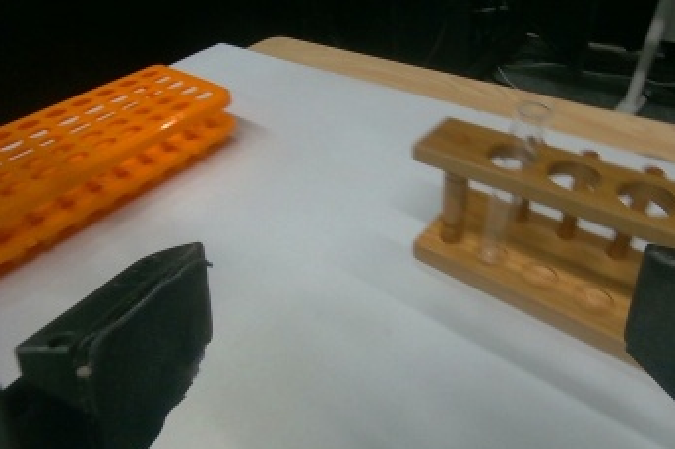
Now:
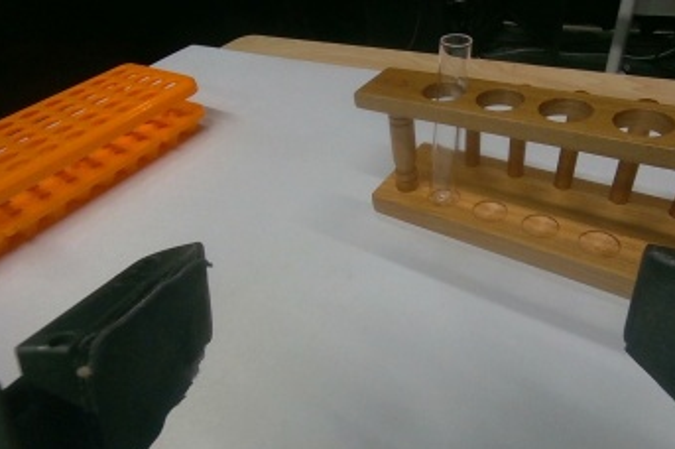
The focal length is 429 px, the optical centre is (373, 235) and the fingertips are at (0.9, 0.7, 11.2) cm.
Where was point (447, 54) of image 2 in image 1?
[523, 123]
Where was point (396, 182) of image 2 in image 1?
[440, 231]
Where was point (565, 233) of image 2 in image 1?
[619, 311]
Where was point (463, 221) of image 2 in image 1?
[511, 285]
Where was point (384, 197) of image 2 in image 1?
[427, 247]
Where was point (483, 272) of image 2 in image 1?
[528, 342]
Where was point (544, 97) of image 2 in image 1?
[620, 178]
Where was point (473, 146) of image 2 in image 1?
[524, 202]
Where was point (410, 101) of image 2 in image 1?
[474, 164]
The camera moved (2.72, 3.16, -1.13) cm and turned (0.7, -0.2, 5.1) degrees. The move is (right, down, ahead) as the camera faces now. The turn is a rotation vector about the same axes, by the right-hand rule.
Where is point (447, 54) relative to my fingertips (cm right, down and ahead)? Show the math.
Match in image 1: (523, 123)
Lens distortion: small
Without the rotation = (523, 123) rotated by (-0.7, 0.2, -5.1) degrees = (514, 116)
Shift in x = 514 - 447 = 67 px
Pixels from centre = 514 - 373 = 141 px
Depth = (focal length * move right - pixels from centre * move ahead) / shift = (429 * 2.72 - 141 * (-1.13)) / 67 = (1166.88 - (-159.33)) / 67 = 1326.21 / 67 = 19.8 cm
Right of the camera = (x - centre x) * depth / focal length = (447 - 373) * 19.8 / 429 = 3.4 cm
Down from the camera = (y - centre y) * depth / focal length = (54 - 235) * 19.8 / 429 = -8.4 cm
From the fingertips = (right, down, depth) - fingertips = (3.4, -8.4, 19.8) - (0.9, 0.7, 11.2) = (2.5, -9.1, 8.6) cm
Would closing now pinch that exact spot? no
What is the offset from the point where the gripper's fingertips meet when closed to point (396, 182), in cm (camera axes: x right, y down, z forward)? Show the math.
Match in image 1: (440, 231)
Lens distortion: small
Without the rotation = (440, 231) rotated by (-0.7, 0.2, -5.1) degrees = (441, 230)
Shift in y = 230 - 182 = 48 px
Pixels from centre = 230 - 235 = -5 px
Depth = (focal length * move down - pixels from centre * move ahead) / shift = (429 * 3.16 - (-5) * (-1.13)) / 48 = (1355.64 - 5.65) / 48 = 1349.99 / 48 = 28.1 cm
Right of the camera = (x - centre x) * depth / focal length = (396 - 373) * 28.1 / 429 = 1.5 cm
Down from the camera = (y - centre y) * depth / focal length = (182 - 235) * 28.1 / 429 = -3.5 cm
From the fingertips = (right, down, depth) - fingertips = (1.5, -3.5, 28.1) - (0.9, 0.7, 11.2) = (0.6, -4.2, 16.9) cm
Would closing now pinch that exact spot? no
